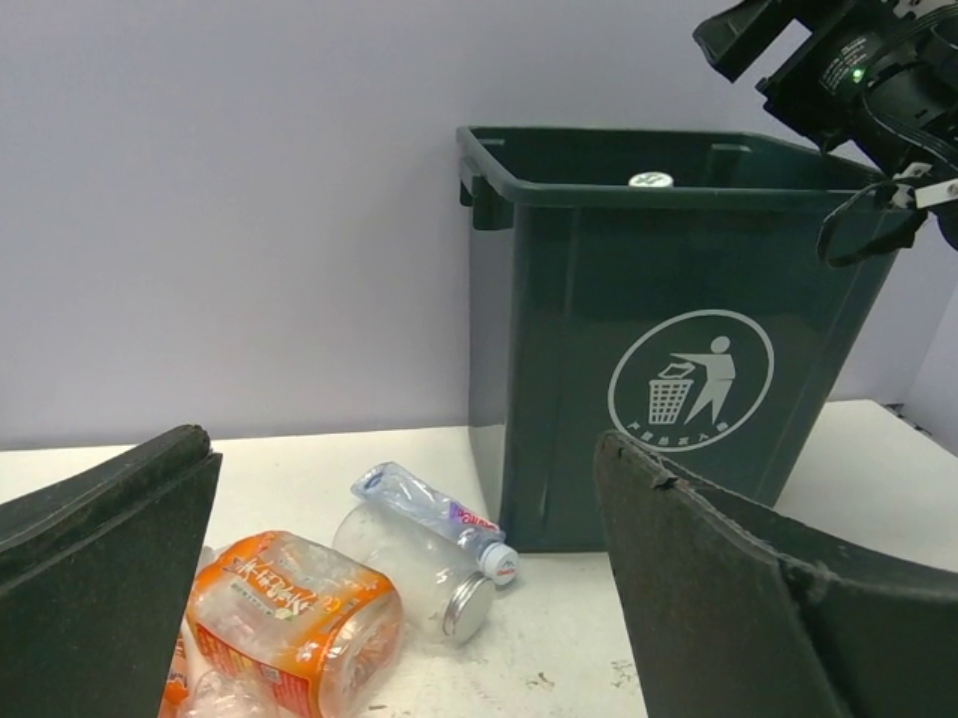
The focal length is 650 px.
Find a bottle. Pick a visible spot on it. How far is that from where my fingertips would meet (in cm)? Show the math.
Where the fingertips would meet: at (400, 440), depth ≈ 14.9 cm
Bottle: at (446, 591), depth ≈ 48.3 cm
Ahead = object depth - fingertip depth = 48.3 - 14.9 = 33.4 cm
Right of the fingertips ≈ 2.3 cm
Down from the fingertips ≈ 15.1 cm
Distance = √(ahead² + right² + down²) = √(33.4² + 2.3² + 15.1²) = 36.7 cm
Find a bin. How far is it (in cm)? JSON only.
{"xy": [666, 317], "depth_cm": 46.3}
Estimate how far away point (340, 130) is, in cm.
61.7
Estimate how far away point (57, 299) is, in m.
0.649
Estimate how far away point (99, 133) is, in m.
0.585
